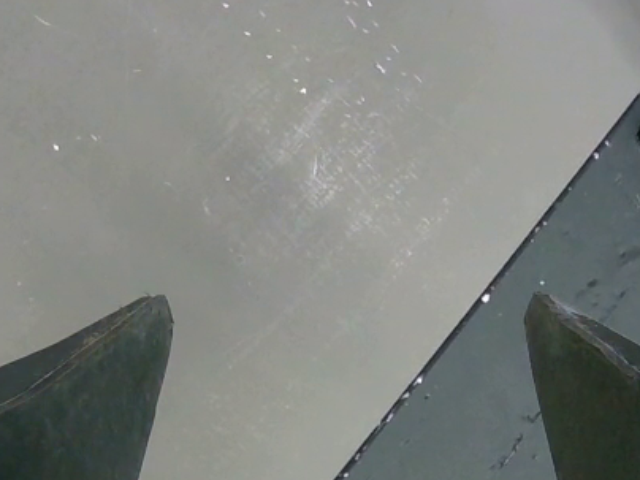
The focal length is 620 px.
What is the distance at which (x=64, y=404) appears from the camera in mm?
98

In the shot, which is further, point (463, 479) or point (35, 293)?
point (463, 479)

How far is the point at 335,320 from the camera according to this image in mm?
291

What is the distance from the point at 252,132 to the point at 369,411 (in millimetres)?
142

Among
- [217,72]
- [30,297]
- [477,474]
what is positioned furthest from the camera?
[477,474]

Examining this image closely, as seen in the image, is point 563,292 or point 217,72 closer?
point 217,72

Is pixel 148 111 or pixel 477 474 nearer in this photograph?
pixel 148 111

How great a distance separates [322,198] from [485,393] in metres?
0.13

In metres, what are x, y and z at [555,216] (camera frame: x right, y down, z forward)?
(0.124, -0.013, 0.321)

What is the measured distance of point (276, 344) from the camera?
284 mm

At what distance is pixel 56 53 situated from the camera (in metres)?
0.27

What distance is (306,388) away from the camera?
0.29 meters

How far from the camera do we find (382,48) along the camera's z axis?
30.2 cm

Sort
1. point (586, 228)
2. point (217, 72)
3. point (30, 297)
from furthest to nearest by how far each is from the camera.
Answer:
point (586, 228), point (217, 72), point (30, 297)

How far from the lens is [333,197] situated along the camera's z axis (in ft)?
0.96

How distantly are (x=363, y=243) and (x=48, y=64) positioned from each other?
15.9 centimetres

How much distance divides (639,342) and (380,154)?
175mm

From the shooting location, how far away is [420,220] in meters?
0.30

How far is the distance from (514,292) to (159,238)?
0.18 m

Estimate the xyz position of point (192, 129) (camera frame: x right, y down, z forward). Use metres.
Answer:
(-0.057, -0.050, 0.278)

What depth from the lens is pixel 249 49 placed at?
0.28 meters

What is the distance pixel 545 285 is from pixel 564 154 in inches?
2.81

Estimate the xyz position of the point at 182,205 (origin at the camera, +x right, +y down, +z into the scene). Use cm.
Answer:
(-6.0, -1.5, 27.6)
